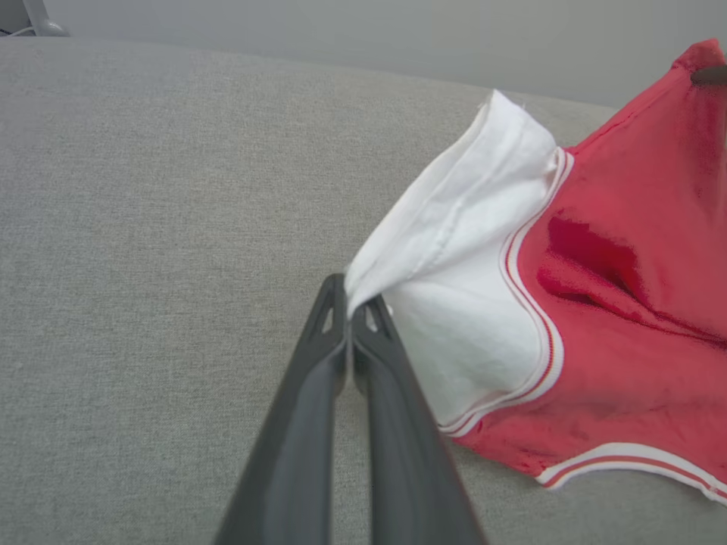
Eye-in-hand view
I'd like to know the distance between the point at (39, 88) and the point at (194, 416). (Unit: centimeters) about 30.0 centimeters
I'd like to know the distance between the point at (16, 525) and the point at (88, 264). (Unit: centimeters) about 13.3 centimeters
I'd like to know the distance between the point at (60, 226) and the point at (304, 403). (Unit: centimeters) about 23.7 centimeters
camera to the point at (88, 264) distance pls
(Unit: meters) about 0.207 meters
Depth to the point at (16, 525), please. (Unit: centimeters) about 14.9 centimeters
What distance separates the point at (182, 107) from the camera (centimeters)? about 29.1 centimeters
